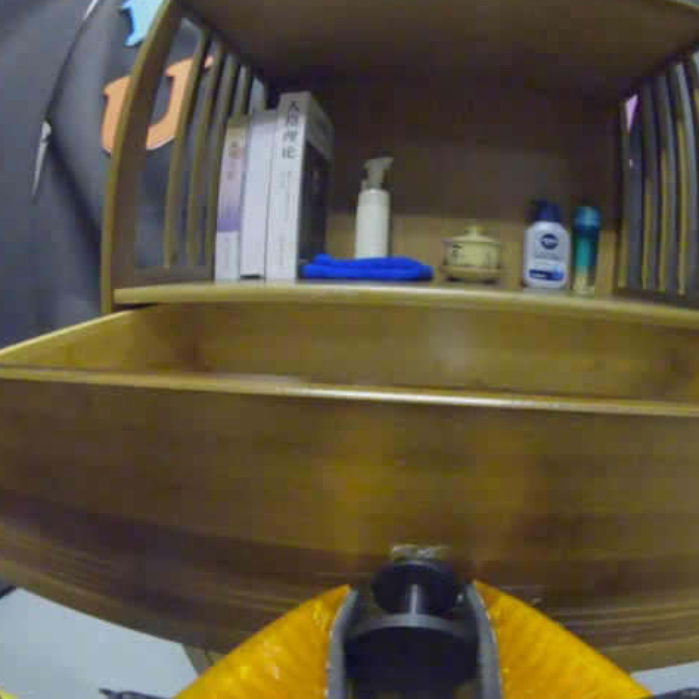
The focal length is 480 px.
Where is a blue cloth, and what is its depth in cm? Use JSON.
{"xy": [366, 267], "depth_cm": 51.5}
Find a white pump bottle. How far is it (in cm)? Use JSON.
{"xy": [373, 207], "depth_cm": 58.1}
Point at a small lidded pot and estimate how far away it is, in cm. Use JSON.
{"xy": [474, 254], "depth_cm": 56.7}
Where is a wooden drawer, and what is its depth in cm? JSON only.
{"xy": [428, 499], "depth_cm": 13.5}
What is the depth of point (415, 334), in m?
0.355
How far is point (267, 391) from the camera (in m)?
0.127
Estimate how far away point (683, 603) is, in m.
0.147
